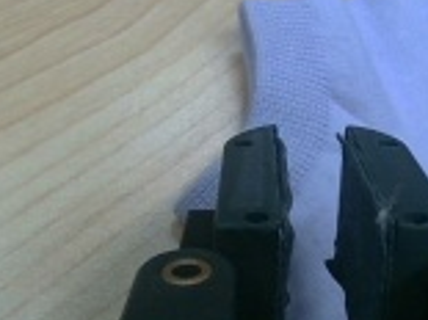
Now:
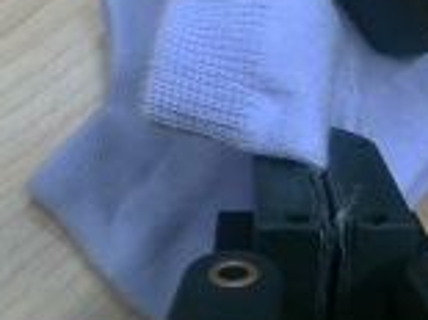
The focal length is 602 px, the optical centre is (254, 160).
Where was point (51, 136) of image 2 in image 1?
[191, 153]
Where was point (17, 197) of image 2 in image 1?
[160, 212]
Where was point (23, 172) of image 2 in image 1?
[165, 188]
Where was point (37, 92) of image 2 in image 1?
[176, 108]
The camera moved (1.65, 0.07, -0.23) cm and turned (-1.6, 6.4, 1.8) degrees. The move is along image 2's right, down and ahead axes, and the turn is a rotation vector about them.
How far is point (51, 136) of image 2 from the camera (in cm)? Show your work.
Same point in image 1: (191, 153)
Lens distortion: small
With the camera's turn undone = (191, 153) rotated by (1.6, -6.4, -1.8) degrees = (121, 139)
Shift in x = 121 - 51 = 70 px
Pixels from centre = 121 - 254 = -133 px
Depth = (focal length · move right - pixels from centre · move ahead) / shift = (602 · 1.65 - (-133) · (-0.23)) / 70 = (993.3 - 30.59) / 70 = 962.71 / 70 = 13.8 cm
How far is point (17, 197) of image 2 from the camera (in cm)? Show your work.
Same point in image 1: (160, 212)
Lens distortion: small
With the camera's turn undone = (160, 212) rotated by (1.6, -6.4, -1.8) degrees = (91, 200)
Shift in x = 91 - 17 = 74 px
Pixels from centre = 91 - 254 = -163 px
Depth = (focal length · move right - pixels from centre · move ahead) / shift = (602 · 1.65 - (-163) · (-0.23)) / 74 = (993.3 - 37.49) / 74 = 955.81 / 74 = 12.9 cm
